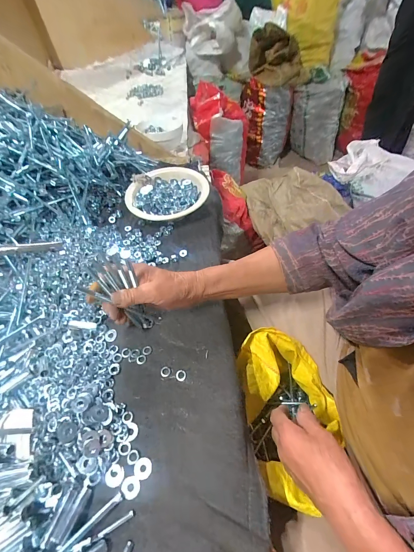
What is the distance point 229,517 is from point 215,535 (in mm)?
19

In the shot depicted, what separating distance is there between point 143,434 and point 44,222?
0.453 metres

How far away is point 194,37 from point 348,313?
1725mm

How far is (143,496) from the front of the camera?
0.893 feet

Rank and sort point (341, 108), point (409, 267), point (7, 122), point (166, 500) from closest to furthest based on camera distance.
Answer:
1. point (409, 267)
2. point (166, 500)
3. point (7, 122)
4. point (341, 108)

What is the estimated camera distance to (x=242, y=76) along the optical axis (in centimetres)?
146.9

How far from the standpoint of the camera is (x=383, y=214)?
28.2cm

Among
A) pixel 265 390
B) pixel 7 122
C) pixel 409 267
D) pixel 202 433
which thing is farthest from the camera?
pixel 7 122

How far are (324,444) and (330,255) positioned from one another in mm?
231

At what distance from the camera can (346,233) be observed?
0.330 meters

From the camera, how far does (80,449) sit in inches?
11.41

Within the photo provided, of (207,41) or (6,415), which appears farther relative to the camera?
(207,41)

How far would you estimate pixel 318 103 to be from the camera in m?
1.431

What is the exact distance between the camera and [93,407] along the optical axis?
30.9 centimetres

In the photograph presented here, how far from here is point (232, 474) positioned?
0.280 m

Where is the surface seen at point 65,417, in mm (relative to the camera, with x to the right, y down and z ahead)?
(-164, 164, 299)

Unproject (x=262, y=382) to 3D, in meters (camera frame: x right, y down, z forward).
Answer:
(0.092, 0.176, 0.427)

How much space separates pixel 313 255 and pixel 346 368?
0.530 feet

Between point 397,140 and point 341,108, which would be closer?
point 397,140

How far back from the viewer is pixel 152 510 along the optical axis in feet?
0.866

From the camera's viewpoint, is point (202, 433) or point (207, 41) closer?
point (202, 433)

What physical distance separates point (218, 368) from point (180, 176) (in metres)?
0.439

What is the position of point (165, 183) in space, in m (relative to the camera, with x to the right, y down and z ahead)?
(-0.095, -0.213, 0.596)
